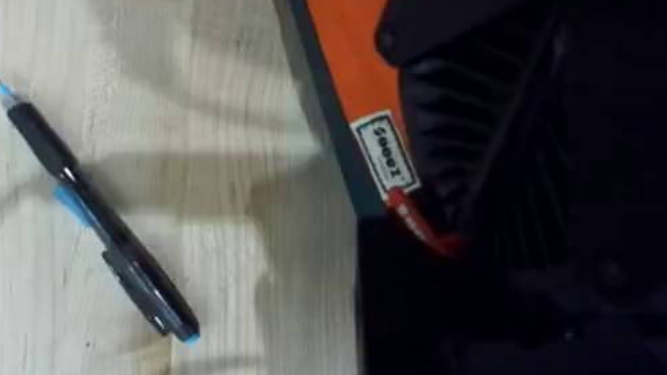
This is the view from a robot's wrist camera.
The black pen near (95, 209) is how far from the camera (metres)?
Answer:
around 0.224 m
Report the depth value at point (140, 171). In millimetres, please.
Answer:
around 235 mm
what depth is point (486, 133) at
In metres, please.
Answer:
around 0.147 m
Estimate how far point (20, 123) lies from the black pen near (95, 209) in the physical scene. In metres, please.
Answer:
around 0.048 m
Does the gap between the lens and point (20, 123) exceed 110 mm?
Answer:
yes
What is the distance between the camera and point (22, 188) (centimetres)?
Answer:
around 22.5 cm
